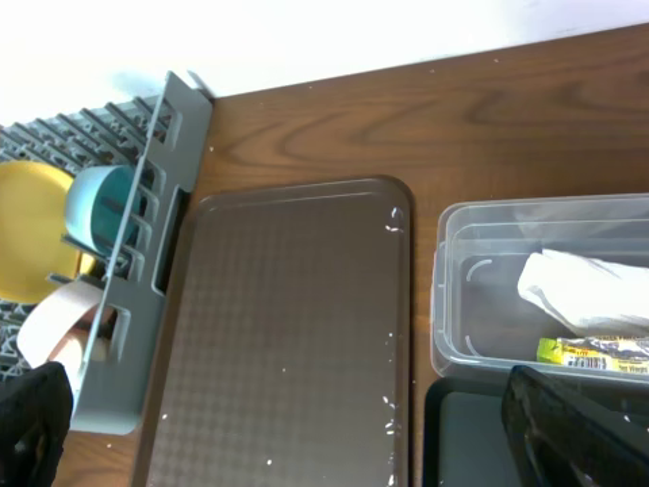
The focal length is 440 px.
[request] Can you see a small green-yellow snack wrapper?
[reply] Yes
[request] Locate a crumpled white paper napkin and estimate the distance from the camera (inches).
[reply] 610,290, 15.4 inches
